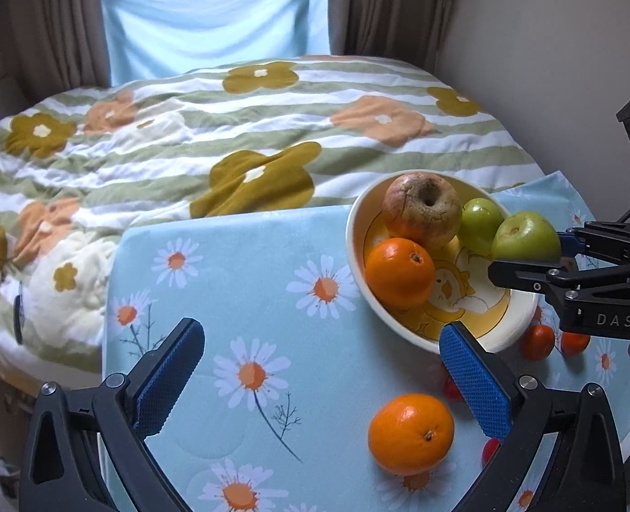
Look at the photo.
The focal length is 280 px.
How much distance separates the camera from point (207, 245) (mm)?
260 millimetres

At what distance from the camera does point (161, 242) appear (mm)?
259 millimetres

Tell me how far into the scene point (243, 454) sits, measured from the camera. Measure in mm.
165 millimetres

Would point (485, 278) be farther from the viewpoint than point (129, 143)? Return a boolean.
false

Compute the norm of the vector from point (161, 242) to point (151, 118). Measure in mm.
691 millimetres

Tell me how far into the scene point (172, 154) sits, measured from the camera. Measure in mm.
613 millimetres

